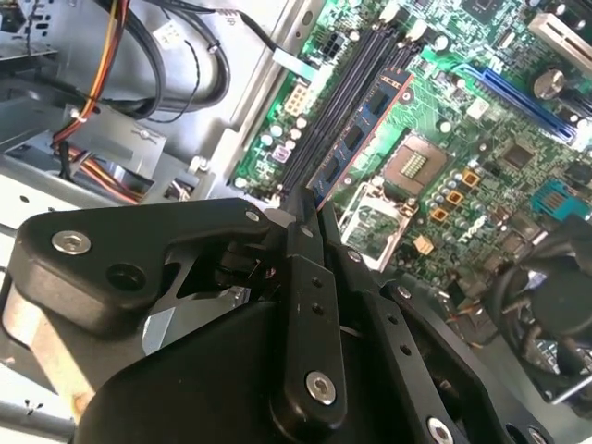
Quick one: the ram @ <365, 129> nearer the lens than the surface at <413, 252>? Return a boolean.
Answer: true
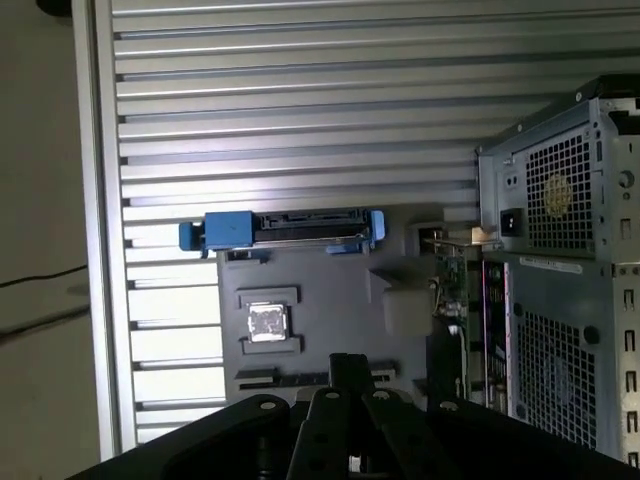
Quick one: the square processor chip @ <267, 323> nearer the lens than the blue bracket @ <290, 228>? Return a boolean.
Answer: false
